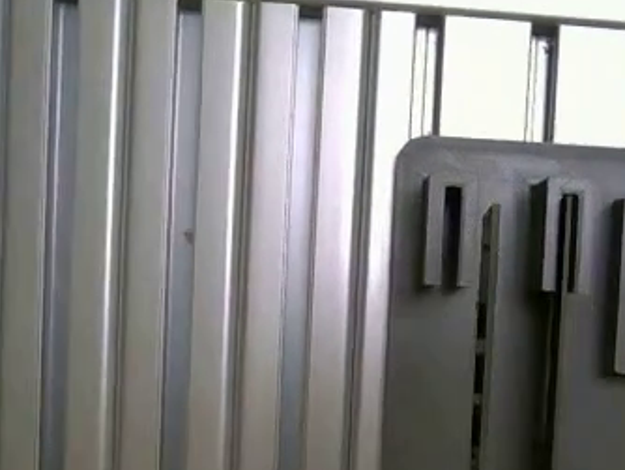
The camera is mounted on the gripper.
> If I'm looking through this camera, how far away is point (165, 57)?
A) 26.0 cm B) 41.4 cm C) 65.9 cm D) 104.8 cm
A)
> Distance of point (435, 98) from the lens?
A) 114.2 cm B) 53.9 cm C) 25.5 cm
C)
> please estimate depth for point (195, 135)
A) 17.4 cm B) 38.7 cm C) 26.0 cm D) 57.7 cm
C)
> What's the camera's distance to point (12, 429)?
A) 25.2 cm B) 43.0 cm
A)
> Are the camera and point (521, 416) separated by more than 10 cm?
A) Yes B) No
A)
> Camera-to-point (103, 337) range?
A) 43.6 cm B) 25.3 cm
B)
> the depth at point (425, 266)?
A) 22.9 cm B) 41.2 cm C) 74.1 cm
A)
